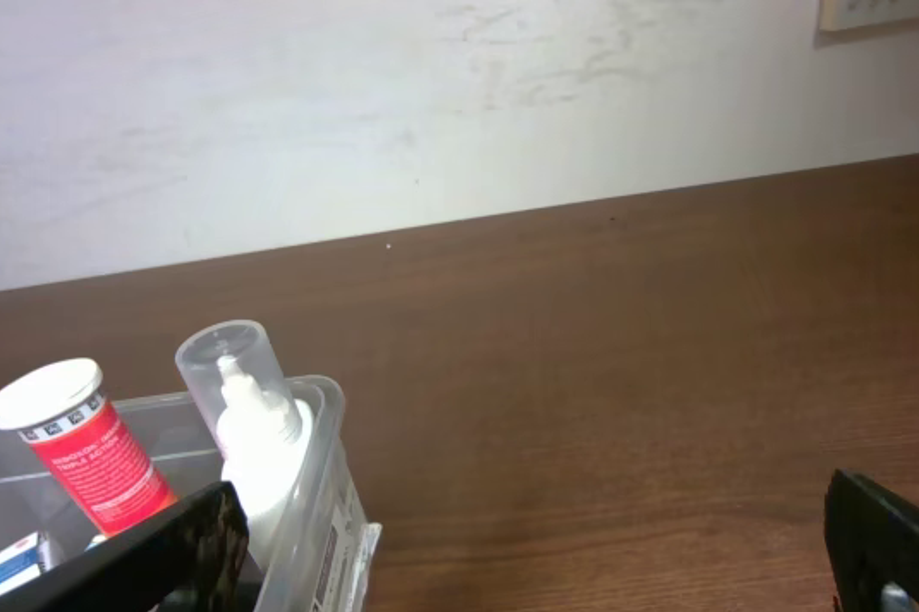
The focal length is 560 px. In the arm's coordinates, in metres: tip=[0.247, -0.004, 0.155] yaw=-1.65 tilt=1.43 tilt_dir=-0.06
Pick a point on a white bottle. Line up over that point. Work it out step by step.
White bottle: pixel (263, 427)
Where the gripper would land: below the image
Offset right in the image: about -0.099 m
Offset up in the image: about 0.085 m
Image right, in the arm's axes = (cos(yaw), sin(yaw)) = (cos(-1.65), sin(-1.65)) = (-0.079, -0.997)
Image up, in the arm's axes = (-sin(yaw), cos(yaw)) = (0.997, -0.079)
Move = offset right * image right + offset up * image up = -0.099 * (-0.079, -0.997) + 0.085 * (0.997, -0.079) = (0.093, 0.092) m
Goal = tip + move = (0.247, -0.004) + (0.093, 0.092) = (0.340, 0.088) m
Length of the move = sqrt(0.093^2 + 0.092^2) = 0.131 m
Lined up before moving (within 0.02 m)? 0.131 >= 0.02, so no
